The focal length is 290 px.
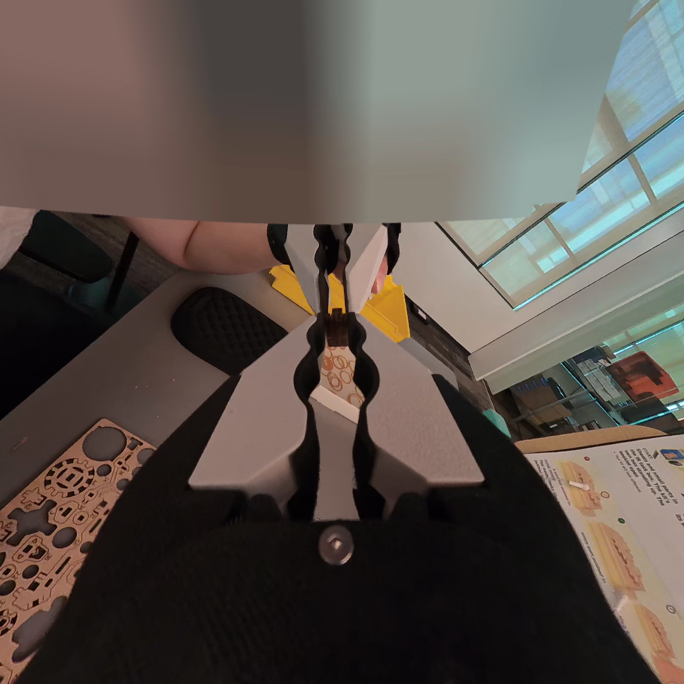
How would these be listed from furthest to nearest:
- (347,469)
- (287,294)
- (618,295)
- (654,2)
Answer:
(618,295) → (654,2) → (287,294) → (347,469)

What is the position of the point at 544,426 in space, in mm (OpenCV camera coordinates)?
(2487, 1017, 3584)

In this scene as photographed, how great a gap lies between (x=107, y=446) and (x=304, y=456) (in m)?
0.288

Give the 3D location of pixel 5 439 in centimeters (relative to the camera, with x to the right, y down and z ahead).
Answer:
(-26.1, 7.5, 22.5)

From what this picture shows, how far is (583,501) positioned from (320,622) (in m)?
0.542

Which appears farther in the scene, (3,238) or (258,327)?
(258,327)

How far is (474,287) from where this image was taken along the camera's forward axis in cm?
316.6

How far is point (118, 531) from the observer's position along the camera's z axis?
2.19 inches

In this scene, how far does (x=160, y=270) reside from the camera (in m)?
1.287

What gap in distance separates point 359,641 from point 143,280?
4.803ft

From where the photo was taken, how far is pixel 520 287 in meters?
3.195

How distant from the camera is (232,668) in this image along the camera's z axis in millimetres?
38

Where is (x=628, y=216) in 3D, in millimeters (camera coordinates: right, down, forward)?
(2628, -1161, 2679)

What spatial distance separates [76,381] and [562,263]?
12.484 ft

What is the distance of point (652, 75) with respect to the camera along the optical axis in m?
2.088

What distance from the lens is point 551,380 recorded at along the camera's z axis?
3346 millimetres

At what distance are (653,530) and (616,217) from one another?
3.451m

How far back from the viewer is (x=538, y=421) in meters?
3.414

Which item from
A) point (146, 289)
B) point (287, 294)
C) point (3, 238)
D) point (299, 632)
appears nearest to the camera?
point (299, 632)

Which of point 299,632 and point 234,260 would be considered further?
point 234,260

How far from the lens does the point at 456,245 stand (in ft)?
9.595

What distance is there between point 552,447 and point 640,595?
0.623 ft

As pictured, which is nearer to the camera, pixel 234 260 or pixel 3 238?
pixel 3 238
